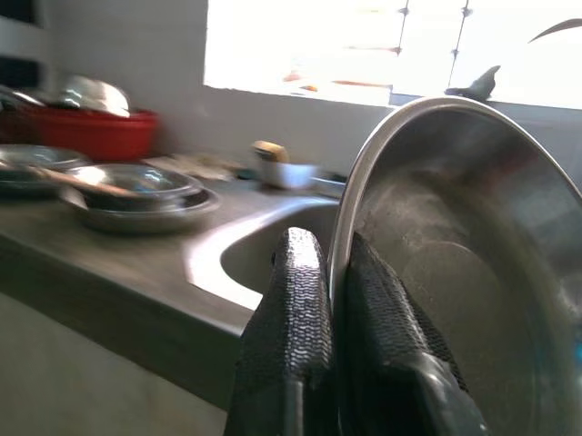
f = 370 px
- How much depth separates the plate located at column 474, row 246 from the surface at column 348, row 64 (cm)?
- 72.9 centimetres
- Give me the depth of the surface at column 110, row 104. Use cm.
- 80.9 centimetres
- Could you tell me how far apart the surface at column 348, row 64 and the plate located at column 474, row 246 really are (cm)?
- 82.1 centimetres
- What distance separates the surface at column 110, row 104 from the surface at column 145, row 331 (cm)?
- 64.6 centimetres
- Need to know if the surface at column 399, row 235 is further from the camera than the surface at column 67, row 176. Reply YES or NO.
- NO
